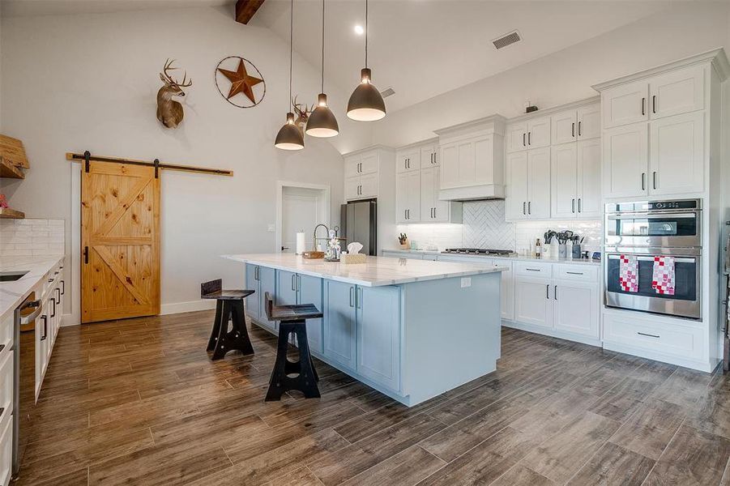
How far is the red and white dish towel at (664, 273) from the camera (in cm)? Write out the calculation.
Opposite edges: (664, 256), (663, 294)
Actual size: about 35.1 cm
Size in the image = sqrt((664 - 663)^2 + (294 - 256)^2) = 38 px
Focal length: about 360 px
Distance = focal length * actual size / size in the image = 360 * 35.1 / 38 = 332.5 cm
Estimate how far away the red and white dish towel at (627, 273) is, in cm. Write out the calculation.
Opposite edges: (628, 255), (628, 292)
Actual size: about 35.6 cm
Size in the image = 292 - 255 = 37 px
Distance = focal length * actual size / size in the image = 360 * 35.6 / 37 = 346.4 cm
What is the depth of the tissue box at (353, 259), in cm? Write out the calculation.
Opposite edges: (339, 259), (367, 258)
Actual size: about 24.8 cm
Size in the image = sqrt((367 - 339)^2 + (259 - 258)^2) = 28 px
Distance = focal length * actual size / size in the image = 360 * 24.8 / 28 = 318.9 cm
